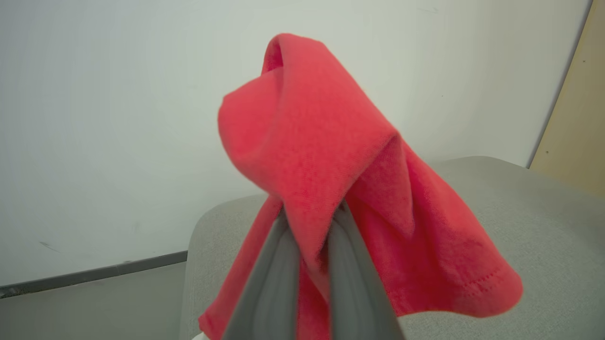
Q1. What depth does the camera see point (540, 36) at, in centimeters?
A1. about 84.4cm

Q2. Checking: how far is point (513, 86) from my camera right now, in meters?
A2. about 0.915m

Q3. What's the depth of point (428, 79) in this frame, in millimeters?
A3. about 801mm

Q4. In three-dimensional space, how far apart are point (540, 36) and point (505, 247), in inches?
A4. about 36.6in

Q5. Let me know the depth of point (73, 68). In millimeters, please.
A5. about 561mm

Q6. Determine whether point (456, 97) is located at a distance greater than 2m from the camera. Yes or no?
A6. no

